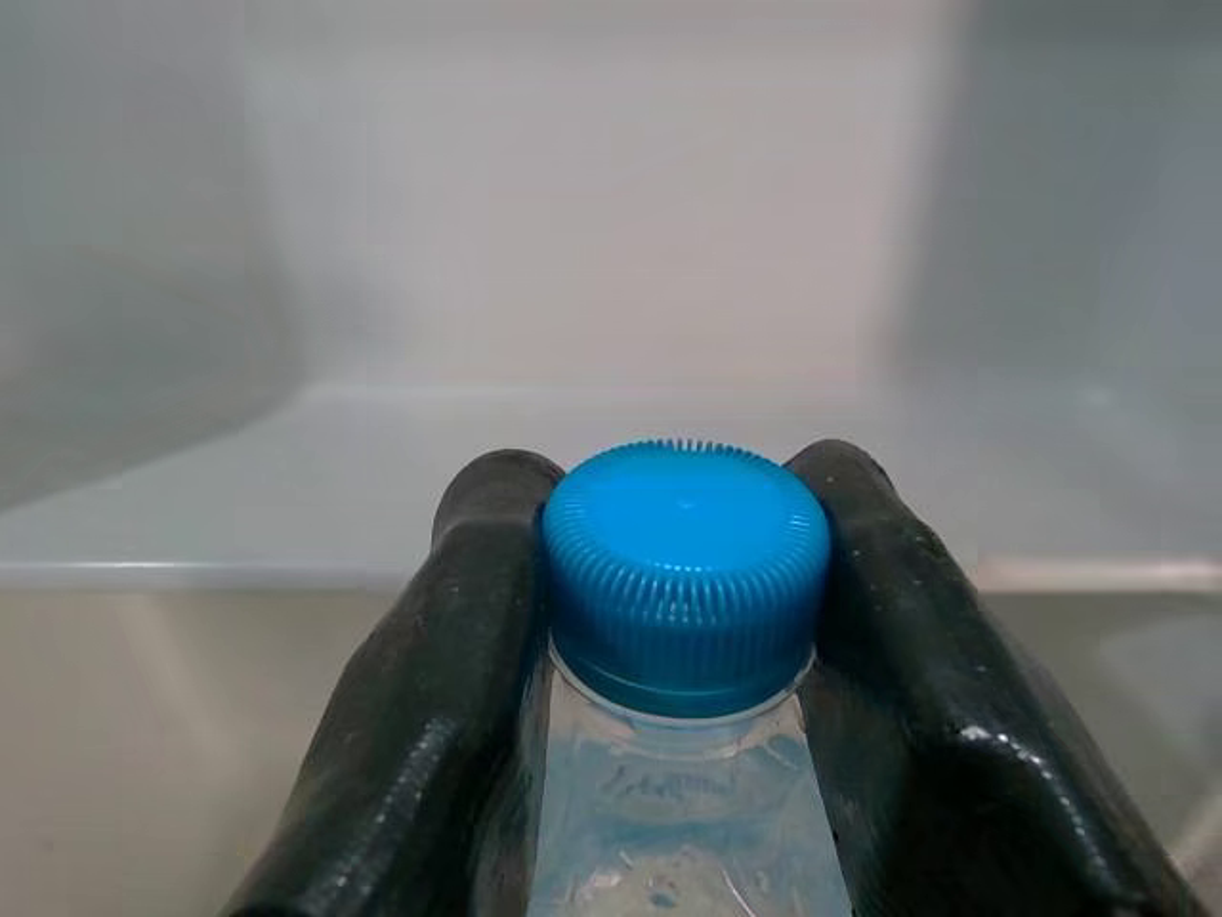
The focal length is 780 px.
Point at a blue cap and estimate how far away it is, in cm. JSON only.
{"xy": [684, 545], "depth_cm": 7.3}
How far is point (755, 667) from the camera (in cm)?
7.3
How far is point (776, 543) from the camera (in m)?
0.075
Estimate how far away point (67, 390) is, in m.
0.188
